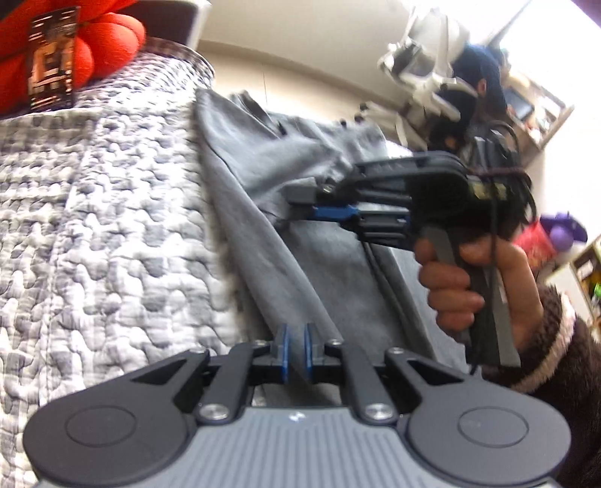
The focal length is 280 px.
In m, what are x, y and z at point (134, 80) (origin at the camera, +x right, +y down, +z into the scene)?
(-0.264, -0.302, 0.327)

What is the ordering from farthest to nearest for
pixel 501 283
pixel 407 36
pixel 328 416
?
pixel 407 36, pixel 501 283, pixel 328 416

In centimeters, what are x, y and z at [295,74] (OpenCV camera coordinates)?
(-0.2, -145.0, 177.6)

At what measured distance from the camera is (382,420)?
5.9cm

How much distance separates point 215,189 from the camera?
233mm

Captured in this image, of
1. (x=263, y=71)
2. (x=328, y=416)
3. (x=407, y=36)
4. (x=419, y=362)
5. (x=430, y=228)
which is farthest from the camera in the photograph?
(x=263, y=71)

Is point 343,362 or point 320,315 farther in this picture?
point 320,315

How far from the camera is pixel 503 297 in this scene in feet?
0.527

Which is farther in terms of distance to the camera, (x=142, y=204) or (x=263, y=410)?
(x=142, y=204)

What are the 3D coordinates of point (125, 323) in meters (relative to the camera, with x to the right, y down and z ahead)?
(-0.109, 0.037, 0.153)

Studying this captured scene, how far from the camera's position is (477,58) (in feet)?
3.607

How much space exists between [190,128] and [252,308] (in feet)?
0.727

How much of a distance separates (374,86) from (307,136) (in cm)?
218.1

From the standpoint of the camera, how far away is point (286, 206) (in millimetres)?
243

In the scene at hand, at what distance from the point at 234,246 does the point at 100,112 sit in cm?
24.6

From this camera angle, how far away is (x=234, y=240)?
213mm

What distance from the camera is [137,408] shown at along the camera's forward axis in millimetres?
56

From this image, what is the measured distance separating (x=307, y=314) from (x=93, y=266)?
0.158m

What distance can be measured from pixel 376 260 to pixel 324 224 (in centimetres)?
6.2

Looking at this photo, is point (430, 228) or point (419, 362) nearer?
point (419, 362)

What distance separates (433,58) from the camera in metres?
1.110

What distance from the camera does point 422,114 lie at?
1.634 meters

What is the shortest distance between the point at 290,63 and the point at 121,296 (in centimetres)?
221.0
